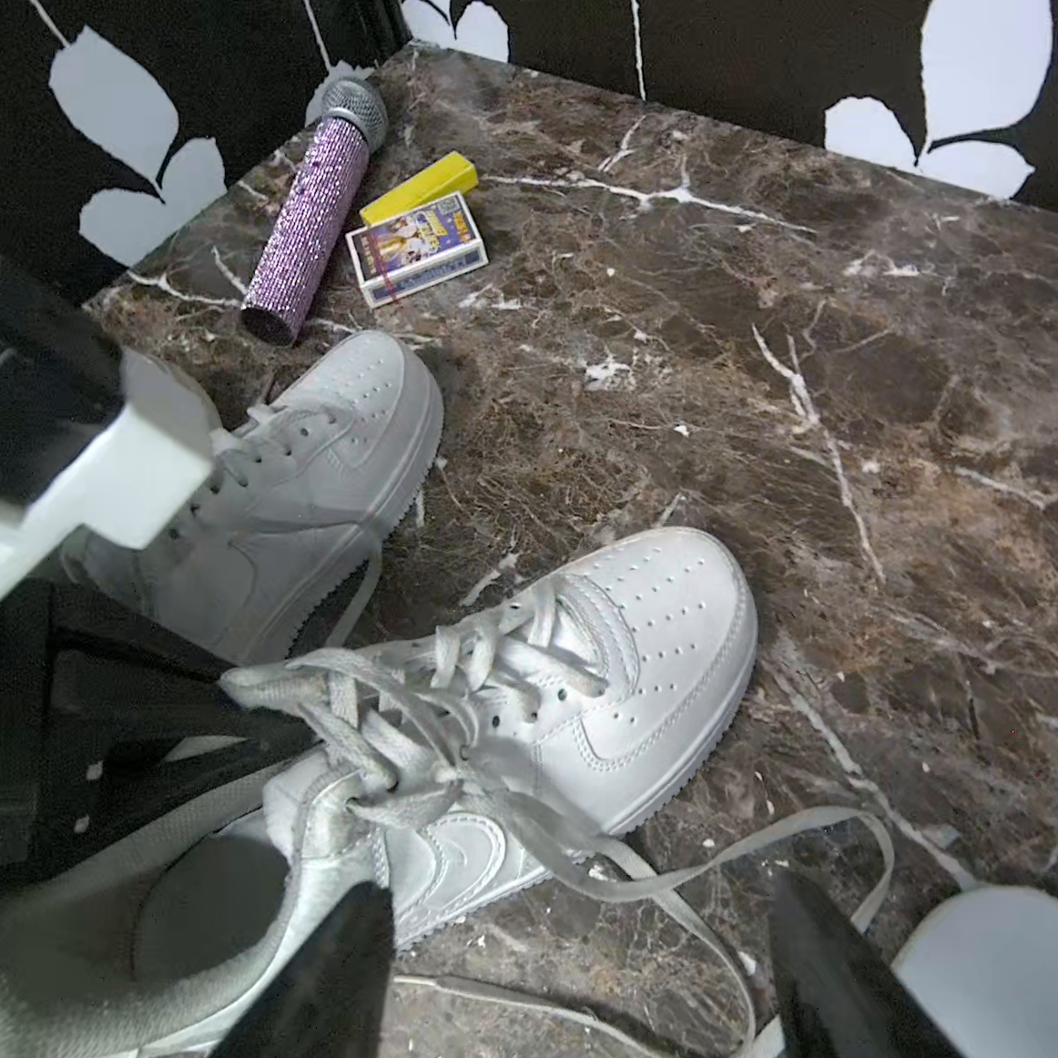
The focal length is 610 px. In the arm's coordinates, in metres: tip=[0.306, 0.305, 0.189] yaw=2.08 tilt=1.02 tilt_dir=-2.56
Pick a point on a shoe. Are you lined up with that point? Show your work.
Shoe: at (310, 492)
Where the gripper would land, going straight down: (626, 942)
Error right in the image: about -0.136 m
Error up in the image: about 0.166 m
Image right, in the arm's axes = (cos(yaw), sin(yaw)) = (cos(2.08), sin(2.08)) = (-0.487, 0.873)
Image up, in the arm's axes = (-sin(yaw), cos(yaw)) = (-0.873, -0.487)
Move = error right * image right + error up * image up = -0.136 * (-0.487, 0.873) + 0.166 * (-0.873, -0.487) = (-0.079, -0.200) m
New position = tip + move = (0.306, 0.305) + (-0.079, -0.200) = (0.227, 0.105) m
Length of the move = sqrt((-0.079)^2 + (-0.200)^2) = 0.215 m
Lined up (within 0.02 m)? 0.215 >= 0.02, so no
